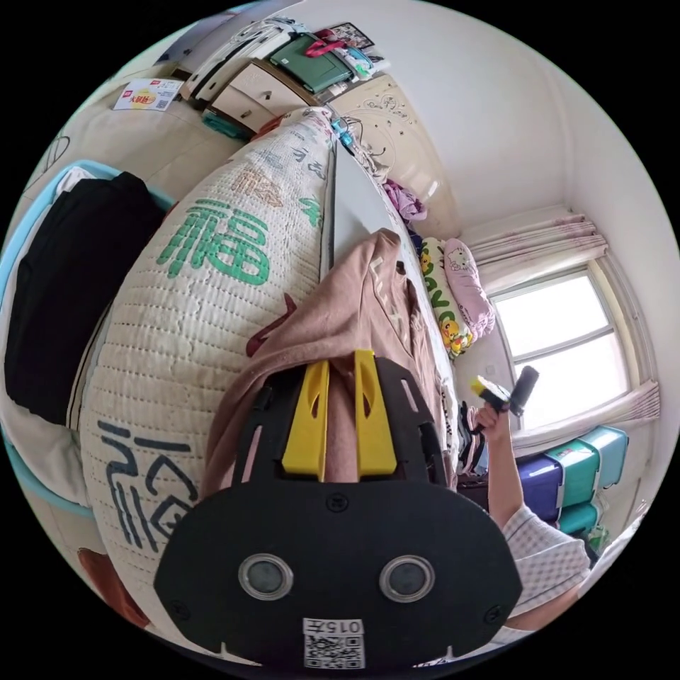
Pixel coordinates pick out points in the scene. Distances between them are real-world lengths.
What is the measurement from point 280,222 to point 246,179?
0.280 ft

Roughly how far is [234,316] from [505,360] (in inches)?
84.14

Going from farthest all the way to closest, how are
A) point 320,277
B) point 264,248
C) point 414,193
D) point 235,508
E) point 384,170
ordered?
point 414,193, point 384,170, point 320,277, point 264,248, point 235,508

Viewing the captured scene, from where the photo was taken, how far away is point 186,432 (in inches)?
3.38

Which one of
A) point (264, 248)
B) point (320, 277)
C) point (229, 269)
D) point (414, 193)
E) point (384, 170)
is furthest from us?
point (414, 193)

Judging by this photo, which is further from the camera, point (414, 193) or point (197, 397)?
point (414, 193)

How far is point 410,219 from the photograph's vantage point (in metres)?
1.51

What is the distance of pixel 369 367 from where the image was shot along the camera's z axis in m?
0.11

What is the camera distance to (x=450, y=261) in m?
1.43

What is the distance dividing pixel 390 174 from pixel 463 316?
1370 millimetres

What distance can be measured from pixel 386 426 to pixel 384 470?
1.9 cm

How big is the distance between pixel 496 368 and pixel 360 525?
6.927ft

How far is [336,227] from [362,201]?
1.155 feet

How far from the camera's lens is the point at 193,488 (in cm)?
7.4

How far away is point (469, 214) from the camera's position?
1732 millimetres

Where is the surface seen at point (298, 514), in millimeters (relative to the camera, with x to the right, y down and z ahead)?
(-12, 46, 42)

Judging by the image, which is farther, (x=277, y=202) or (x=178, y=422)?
(x=277, y=202)

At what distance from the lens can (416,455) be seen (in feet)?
0.21

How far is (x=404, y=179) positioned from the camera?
1.38 meters

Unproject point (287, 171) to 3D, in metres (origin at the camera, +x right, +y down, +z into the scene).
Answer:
(-0.096, -0.307, 0.258)

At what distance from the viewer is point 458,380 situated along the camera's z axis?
1.76m

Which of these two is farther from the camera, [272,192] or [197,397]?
[272,192]

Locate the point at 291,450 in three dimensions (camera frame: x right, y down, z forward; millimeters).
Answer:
(-18, 38, 66)
